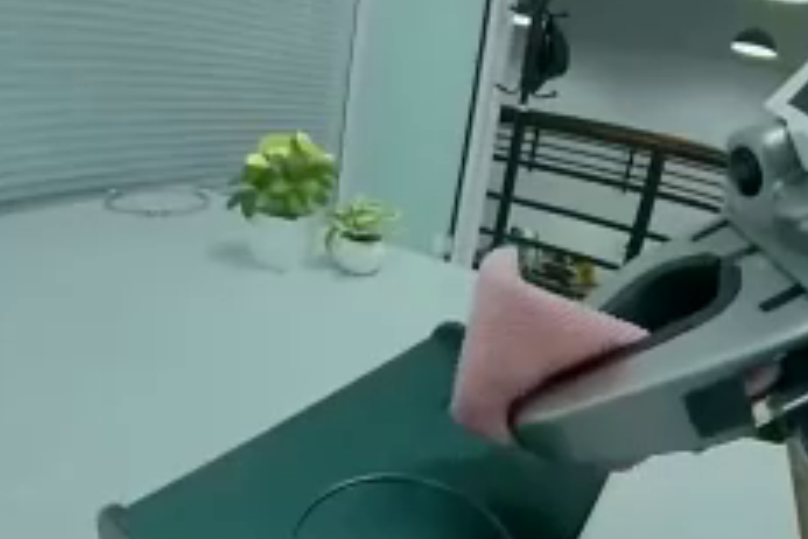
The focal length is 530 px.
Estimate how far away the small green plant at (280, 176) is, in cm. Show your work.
True size ≈ 10.7 cm
Edge pixels: (239, 176), (334, 176)
Apparent size = 334 − 239 = 95 px
Depth = focal length × true size / apparent size = 530 × 10.7 / 95 = 59.7 cm
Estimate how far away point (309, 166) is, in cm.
58.1
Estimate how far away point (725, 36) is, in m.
2.88
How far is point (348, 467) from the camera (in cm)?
21.7
